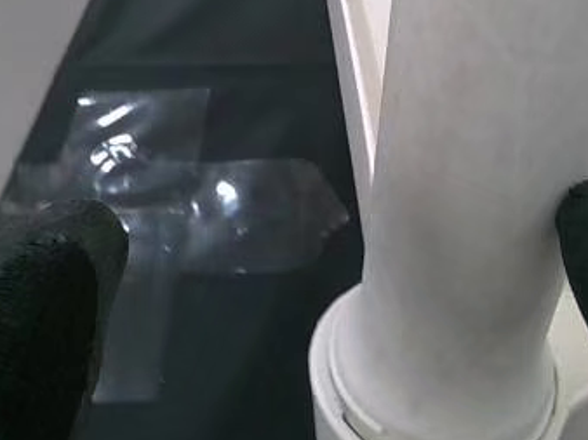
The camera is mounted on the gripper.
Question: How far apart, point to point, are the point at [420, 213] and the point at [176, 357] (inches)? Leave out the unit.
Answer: 5.0

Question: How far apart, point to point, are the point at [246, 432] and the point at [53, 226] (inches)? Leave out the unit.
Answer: 4.9

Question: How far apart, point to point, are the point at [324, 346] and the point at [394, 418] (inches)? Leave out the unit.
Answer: 1.1

